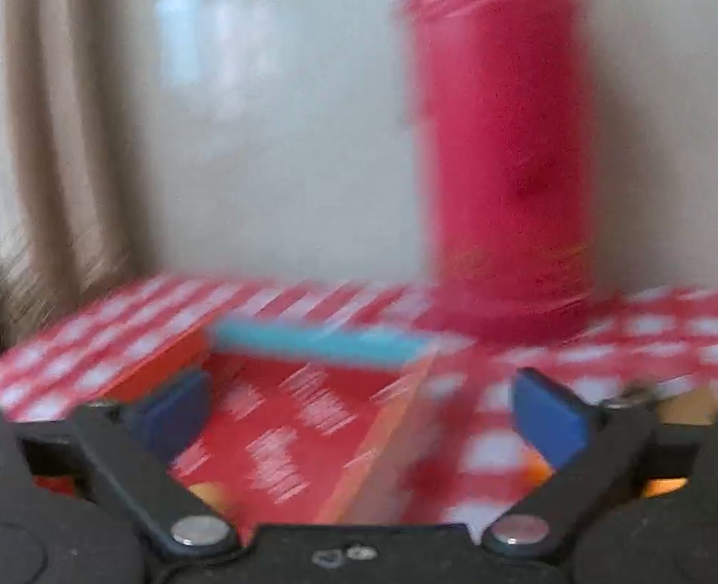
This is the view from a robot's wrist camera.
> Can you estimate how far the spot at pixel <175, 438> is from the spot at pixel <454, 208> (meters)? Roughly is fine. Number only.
0.33
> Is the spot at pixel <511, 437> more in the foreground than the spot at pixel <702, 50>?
yep
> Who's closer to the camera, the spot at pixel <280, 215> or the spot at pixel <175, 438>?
spot at pixel <175, 438>
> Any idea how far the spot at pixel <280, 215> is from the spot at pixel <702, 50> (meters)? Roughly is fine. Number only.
0.50
